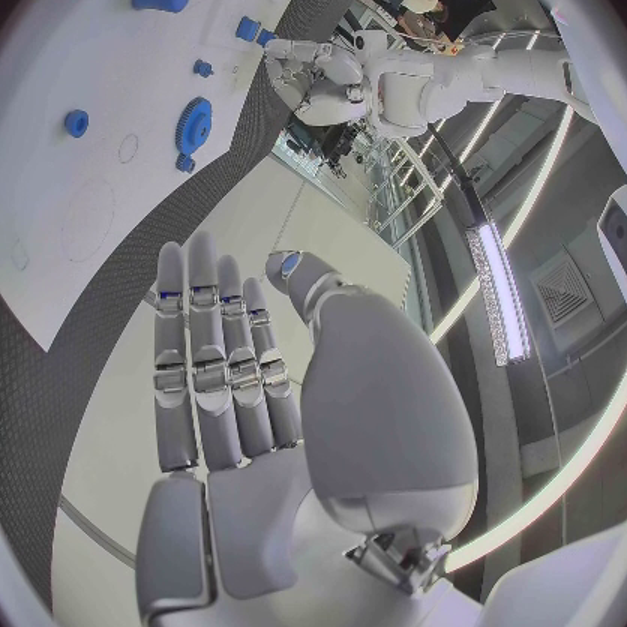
(1) If I'm looking through this camera, how far away is point (243, 149)? I need it in m. A rough figure will do.
Solution: Roughly 0.4 metres
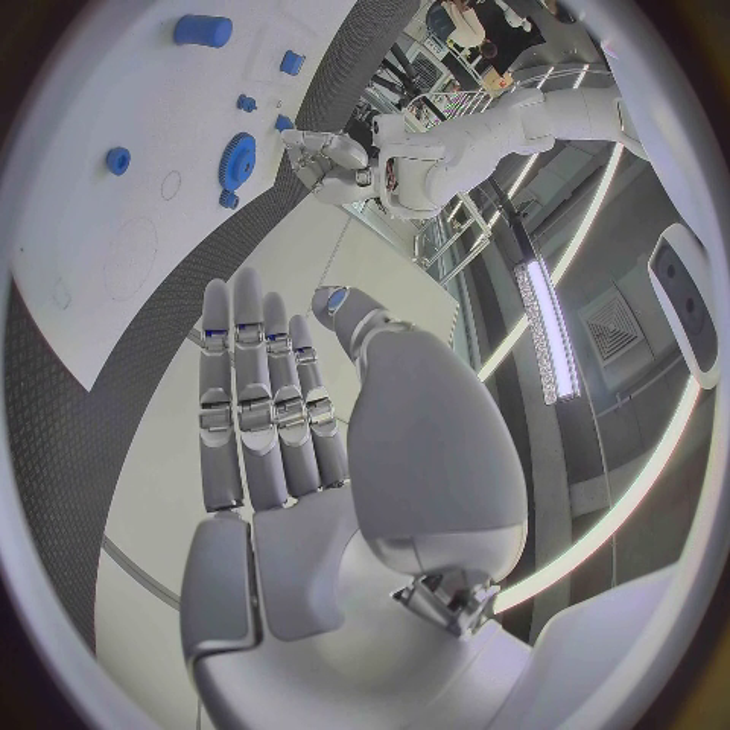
(2) If I'm looking through this camera, how far away is point (291, 283)? I need it in m. A rough figure will do.
Solution: Roughly 1.3 metres
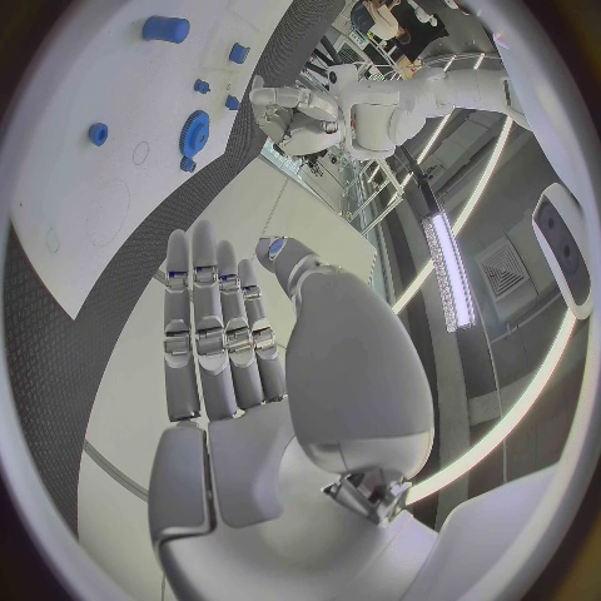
(3) If I'm looking through this camera, how far away is point (415, 200)? I need it in m. A rough figure will do.
Solution: Roughly 2.2 metres
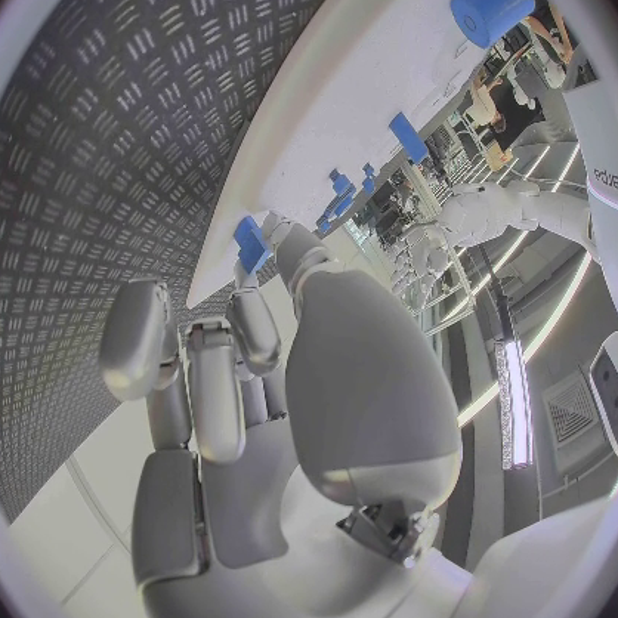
(4) If I'm looking through this camera, how far away is point (419, 249)? I need it in m. A rough figure will do.
Solution: Roughly 0.4 metres
